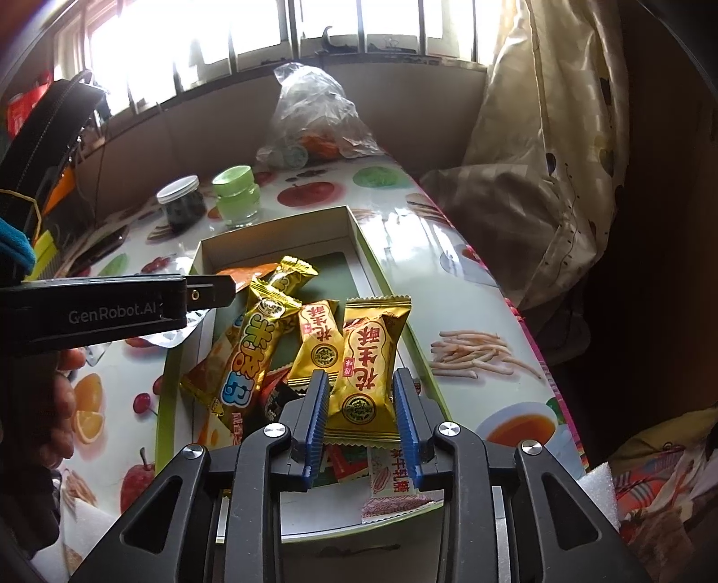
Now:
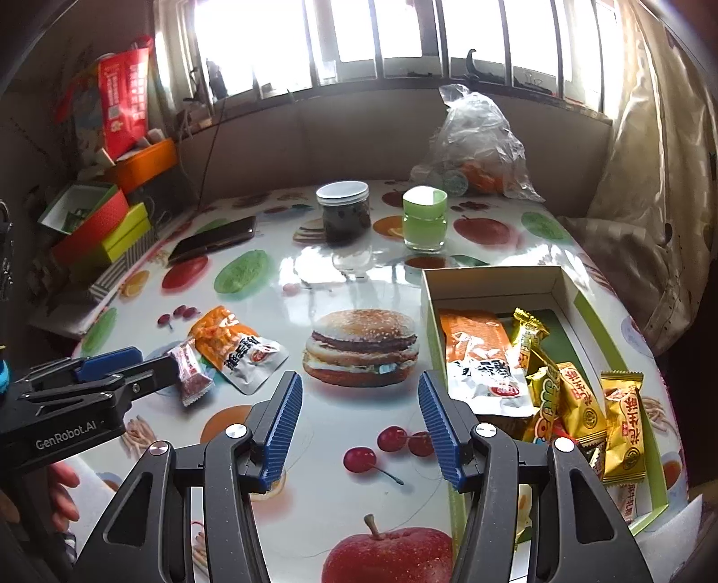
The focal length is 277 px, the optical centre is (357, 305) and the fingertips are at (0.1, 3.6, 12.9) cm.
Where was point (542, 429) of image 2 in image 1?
[238, 363]
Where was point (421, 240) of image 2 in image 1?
[233, 215]
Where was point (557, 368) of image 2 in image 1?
[298, 305]
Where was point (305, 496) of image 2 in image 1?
[112, 435]
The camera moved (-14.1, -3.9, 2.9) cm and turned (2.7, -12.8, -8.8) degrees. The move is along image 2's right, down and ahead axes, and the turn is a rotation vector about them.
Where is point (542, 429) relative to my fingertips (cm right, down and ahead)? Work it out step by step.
Match in image 1: (238, 363)
Lens distortion: too large to triangulate
Estimated depth: about 11.8 cm
Right of the camera: about 10.3 cm
Down from the camera: about 6.9 cm
From the fingertips = (right, down, depth) - fingertips = (10.3, 6.9, 11.8) - (0.1, 3.6, 12.9) = (10.2, 3.3, -1.1) cm
Would the fingertips close on that exact spot? no
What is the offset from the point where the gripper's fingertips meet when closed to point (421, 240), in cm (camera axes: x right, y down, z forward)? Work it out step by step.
Match in image 1: (233, 215)
Lens distortion: too large to triangulate
Estimated depth: about 31.0 cm
Right of the camera: about 7.4 cm
Down from the camera: about -7.6 cm
From the fingertips = (right, down, depth) - fingertips = (7.4, -7.6, 31.0) - (0.1, 3.6, 12.9) = (7.3, -11.2, 18.1) cm
Would the fingertips close on that exact spot? no
